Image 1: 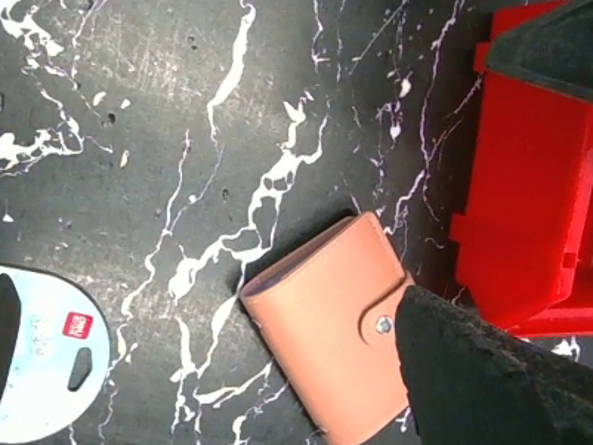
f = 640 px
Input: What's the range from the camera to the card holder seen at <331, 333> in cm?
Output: Looking through the camera, the card holder seen at <331, 333> is about 31.8 cm away.
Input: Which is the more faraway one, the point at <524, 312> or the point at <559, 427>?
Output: Comparing the point at <524, 312> with the point at <559, 427>, the object at greater depth is the point at <524, 312>.
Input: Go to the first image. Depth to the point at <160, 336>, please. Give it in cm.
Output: The point at <160, 336> has a depth from the camera of 30.2 cm.
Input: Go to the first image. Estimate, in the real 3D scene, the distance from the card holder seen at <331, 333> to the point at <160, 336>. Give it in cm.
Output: In the real scene, the card holder seen at <331, 333> and the point at <160, 336> are separated by 8.3 cm, point to point.
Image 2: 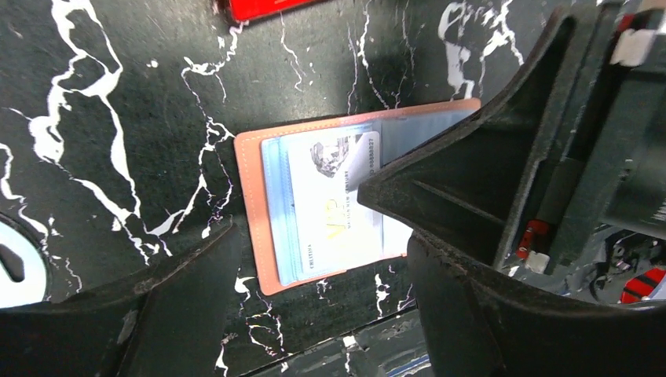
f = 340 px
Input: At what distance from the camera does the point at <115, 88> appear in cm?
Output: The point at <115, 88> is at a depth of 15.1 cm.
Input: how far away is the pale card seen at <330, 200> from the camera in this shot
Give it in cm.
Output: Measured from the camera, the pale card seen at <330, 200> is 20.1 cm away.
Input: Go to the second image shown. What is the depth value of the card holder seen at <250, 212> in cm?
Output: The depth of the card holder seen at <250, 212> is 19.3 cm.
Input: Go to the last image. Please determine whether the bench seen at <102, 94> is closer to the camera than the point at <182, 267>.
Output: no
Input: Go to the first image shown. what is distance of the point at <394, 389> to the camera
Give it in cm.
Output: The camera sees the point at <394, 389> at a depth of 34.3 cm.
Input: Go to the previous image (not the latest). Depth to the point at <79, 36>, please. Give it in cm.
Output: Relative to the camera, the point at <79, 36> sits at a depth of 26.0 cm.
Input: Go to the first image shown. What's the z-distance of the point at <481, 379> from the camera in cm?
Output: Looking through the camera, the point at <481, 379> is about 10.5 cm away.
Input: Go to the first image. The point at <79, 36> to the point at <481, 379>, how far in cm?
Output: The vector from the point at <79, 36> to the point at <481, 379> has a length of 22.2 cm.
